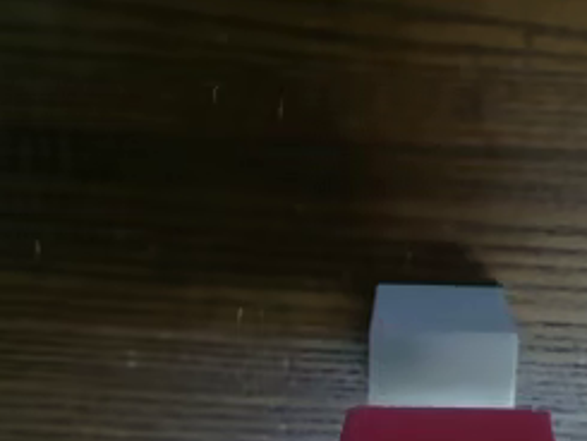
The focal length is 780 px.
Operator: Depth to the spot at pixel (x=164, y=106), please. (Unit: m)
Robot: around 0.157 m
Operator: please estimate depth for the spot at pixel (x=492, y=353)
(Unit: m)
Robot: around 0.126 m
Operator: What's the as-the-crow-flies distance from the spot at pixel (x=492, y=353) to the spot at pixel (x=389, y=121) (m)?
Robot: around 0.051 m
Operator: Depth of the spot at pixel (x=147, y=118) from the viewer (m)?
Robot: around 0.158 m
